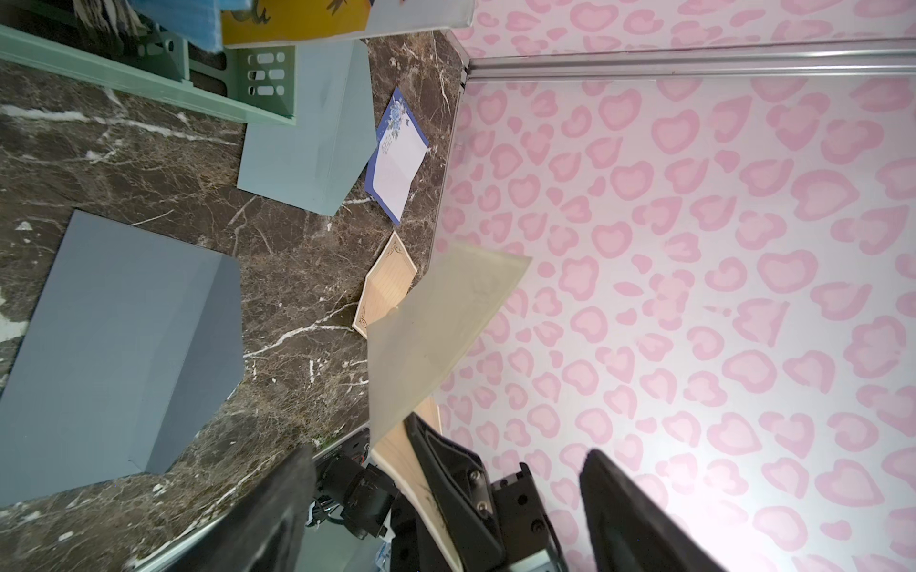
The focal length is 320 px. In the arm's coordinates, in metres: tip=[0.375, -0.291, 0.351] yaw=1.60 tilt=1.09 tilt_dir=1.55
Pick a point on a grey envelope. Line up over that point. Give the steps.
Grey envelope: pixel (129, 366)
Where the gripper would land: (35, 249)
Gap right in the picture: about 0.010 m
Gap up in the picture: about -0.112 m
Picture right, in the arm's axes = (cos(yaw), sin(yaw)) = (cos(1.60), sin(1.60)) = (-0.029, 1.000)
Picture up, in the arm's axes = (-sin(yaw), cos(yaw)) = (-1.000, -0.029)
Move = gap right * picture right + gap up * picture up = 0.010 * (-0.029, 1.000) + (-0.112) * (-1.000, -0.029) = (0.112, 0.013) m
Goal = tip + move = (0.375, -0.291) + (0.112, 0.013) = (0.487, -0.278) m
Distance to move = sqrt(0.112^2 + 0.013^2) = 0.113 m
Already lined up (within 0.02 m)? 0.113 >= 0.02, so no
